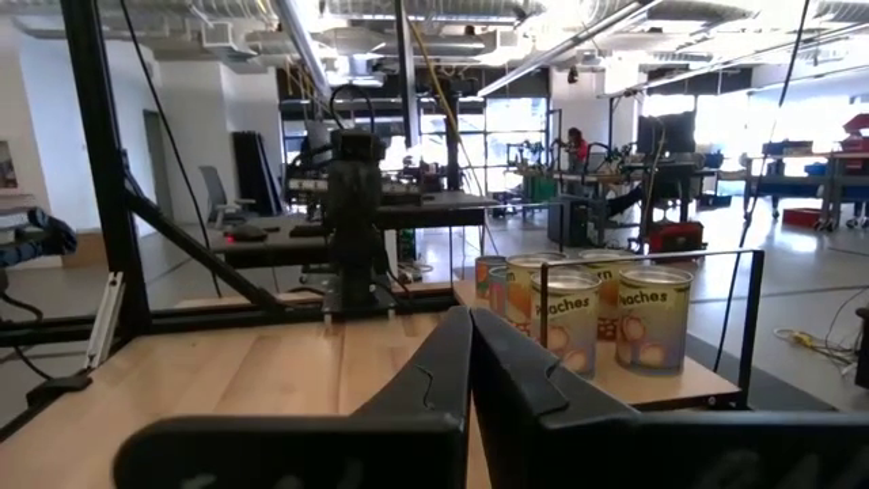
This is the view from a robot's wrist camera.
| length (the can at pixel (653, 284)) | 4.3 inches |
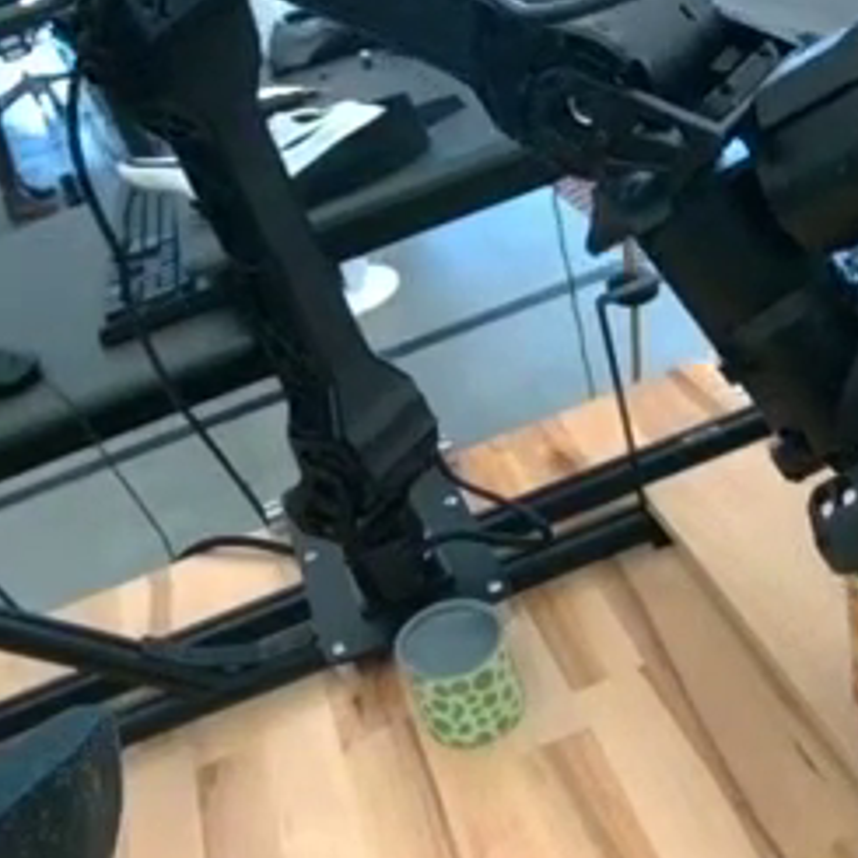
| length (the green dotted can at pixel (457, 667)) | 3.3 inches |
